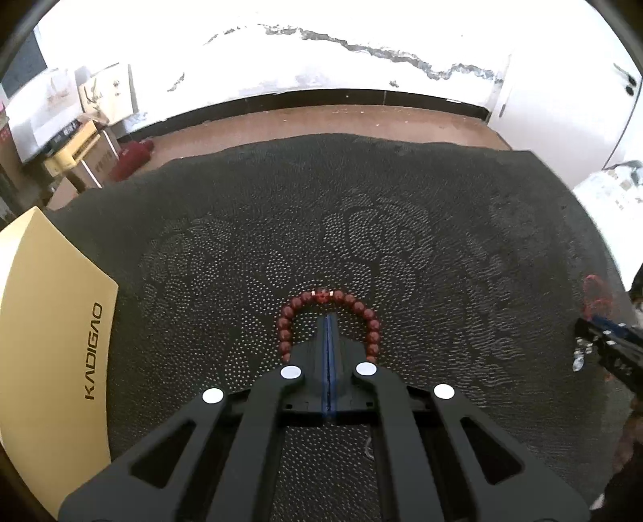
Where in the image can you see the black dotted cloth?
[402, 225]

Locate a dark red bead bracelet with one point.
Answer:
(322, 299)

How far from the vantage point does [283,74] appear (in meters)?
1.030

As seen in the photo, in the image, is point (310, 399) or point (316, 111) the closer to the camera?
point (310, 399)

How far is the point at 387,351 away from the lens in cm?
14.3

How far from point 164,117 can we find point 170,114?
1.59 inches

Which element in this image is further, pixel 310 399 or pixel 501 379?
pixel 501 379

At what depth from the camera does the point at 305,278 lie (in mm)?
169

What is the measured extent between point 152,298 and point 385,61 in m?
1.489

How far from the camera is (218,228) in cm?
19.1

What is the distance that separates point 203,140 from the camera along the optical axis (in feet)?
3.482

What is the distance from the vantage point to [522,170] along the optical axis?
0.259m

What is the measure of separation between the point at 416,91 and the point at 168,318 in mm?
1624

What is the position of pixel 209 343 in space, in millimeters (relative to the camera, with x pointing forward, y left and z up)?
(144, 75, -55)

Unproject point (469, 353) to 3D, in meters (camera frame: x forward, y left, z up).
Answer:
(0.139, -0.102, -0.065)

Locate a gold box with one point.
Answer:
[52,321]

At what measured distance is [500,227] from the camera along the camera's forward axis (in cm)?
19.7

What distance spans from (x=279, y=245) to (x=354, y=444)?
0.480 feet

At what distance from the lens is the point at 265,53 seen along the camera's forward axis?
35.36 inches

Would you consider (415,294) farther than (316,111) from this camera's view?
No
